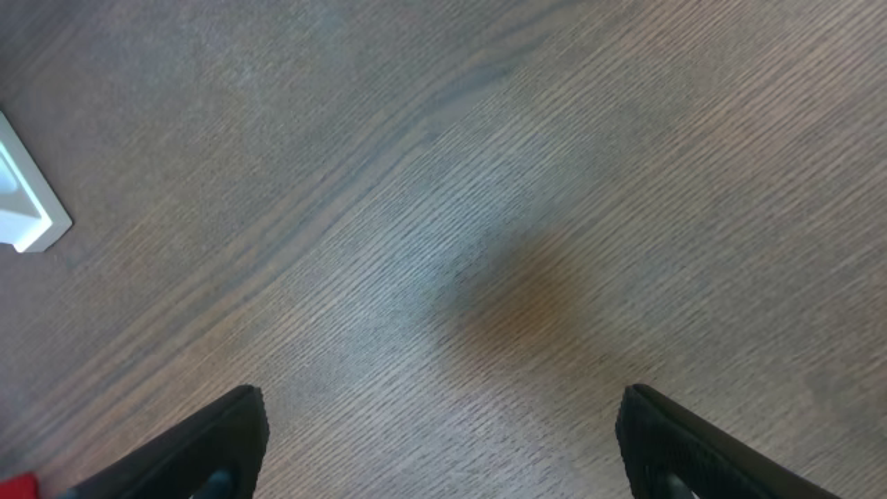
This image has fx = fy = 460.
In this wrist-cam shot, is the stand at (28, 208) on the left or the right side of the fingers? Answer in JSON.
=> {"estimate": "left"}
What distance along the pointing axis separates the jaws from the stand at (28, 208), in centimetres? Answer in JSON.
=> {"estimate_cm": 12.8}
